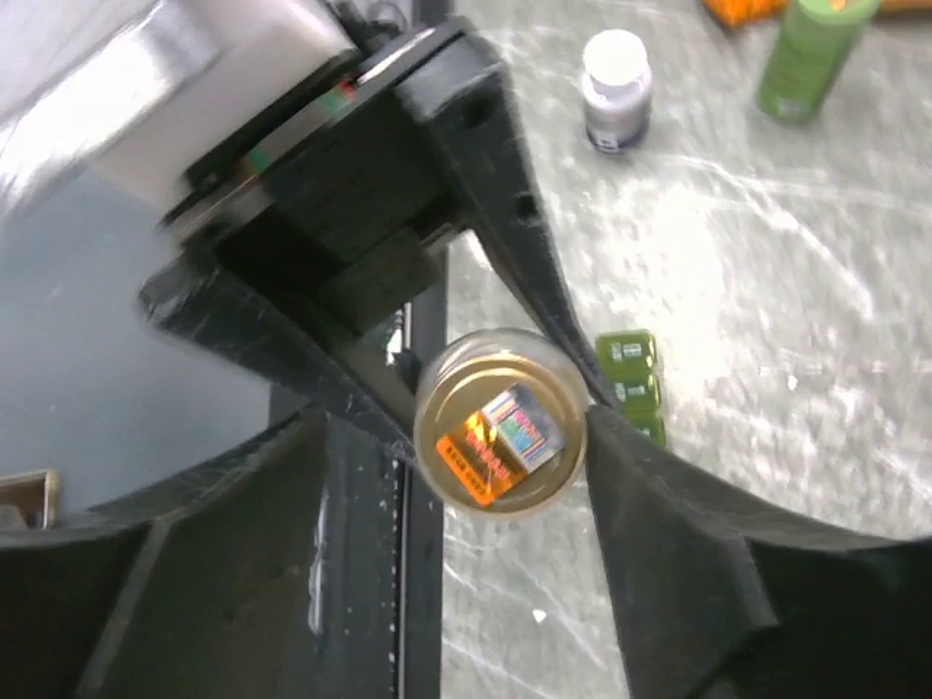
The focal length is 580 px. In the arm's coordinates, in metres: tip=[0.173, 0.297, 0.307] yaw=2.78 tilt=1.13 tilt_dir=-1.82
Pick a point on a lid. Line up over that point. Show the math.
Lid: pixel (613, 54)
Going straight down, the gripper lands at: (456, 417)
Error right in the picture ≈ 0.051 m
Error up in the picture ≈ 0.270 m
Picture right, in the arm's axes = (cos(yaw), sin(yaw)) = (cos(2.78), sin(2.78)) = (-0.935, 0.354)
Picture up, in the arm's axes = (-sin(yaw), cos(yaw)) = (-0.354, -0.935)
Move = error right × picture right + error up × picture up = 0.051 × (-0.935, 0.354) + 0.270 × (-0.354, -0.935) = (-0.143, -0.234) m
Goal = tip + move = (0.173, 0.297) + (-0.143, -0.234) = (0.030, 0.063) m
Length of the move = √((-0.143)² + (-0.234)²) = 0.274 m
Lined up before the move (within 0.02 m)? 0.274 ≥ 0.02, so no
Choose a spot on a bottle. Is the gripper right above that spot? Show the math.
Bottle: pixel (820, 32)
Going straight down, the gripper lands at: (456, 417)
Error right in the picture ≈ 0.175 m
Error up in the picture ≈ 0.258 m
Picture right, in the arm's axes = (cos(yaw), sin(yaw)) = (cos(2.78), sin(2.78)) = (-0.935, 0.354)
Picture up, in the arm's axes = (-sin(yaw), cos(yaw)) = (-0.354, -0.935)
Move = error right × picture right + error up × picture up = 0.175 × (-0.935, 0.354) + 0.258 × (-0.354, -0.935) = (-0.255, -0.179) m
Goal = tip + move = (0.173, 0.297) + (-0.255, -0.179) = (-0.082, 0.118) m
Length of the move = √((-0.255)² + (-0.179)²) = 0.312 m
Lined up (within 0.02 m)? 0.312 ≥ 0.02, so no
